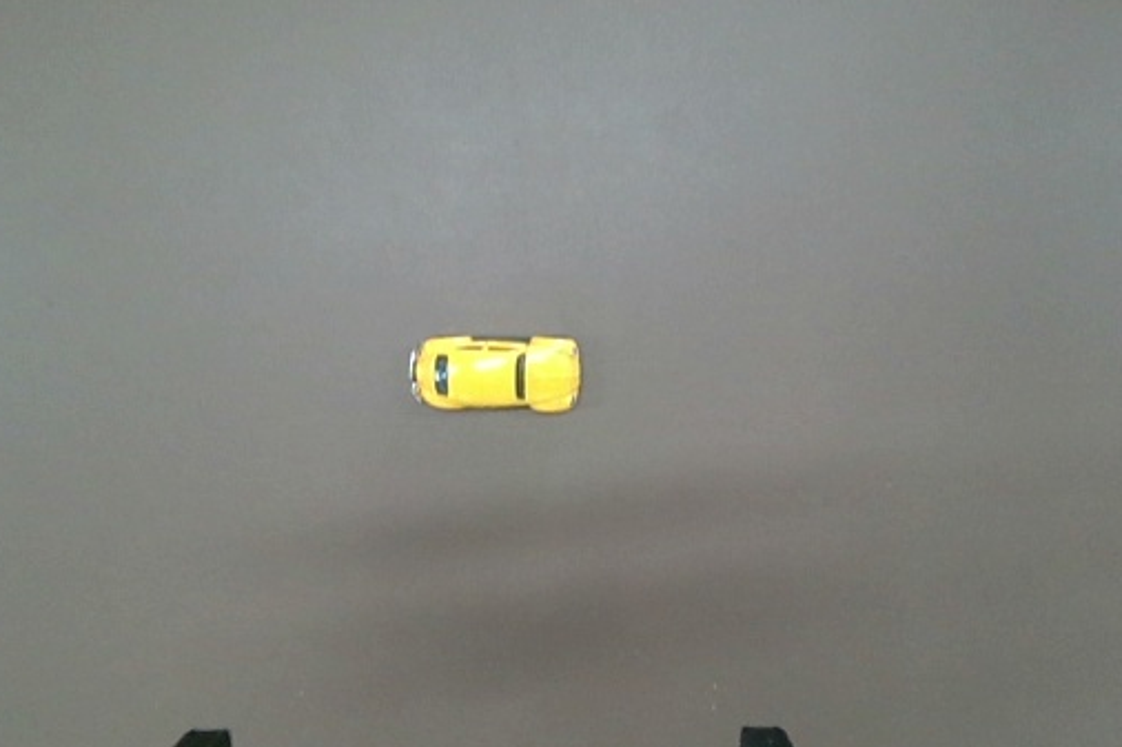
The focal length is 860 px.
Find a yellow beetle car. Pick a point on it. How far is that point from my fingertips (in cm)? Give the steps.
Where the fingertips would meet: at (489, 742), depth: about 16.4 cm
Yellow beetle car: at (460, 373), depth: about 54.2 cm
Forward = object depth - fingertip depth = 54.2 - 16.4 = 37.8 cm
Right of the fingertips: about -4.2 cm
Down from the fingertips: about -9.0 cm
Distance = sqrt(forward^2 + right^2 + down^2) = sqrt(37.8^2 + (-4.2)^2 + (-9.0)^2) = 39.1 cm
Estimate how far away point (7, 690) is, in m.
0.60
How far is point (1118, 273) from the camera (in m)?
0.56
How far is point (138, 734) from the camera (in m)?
0.60
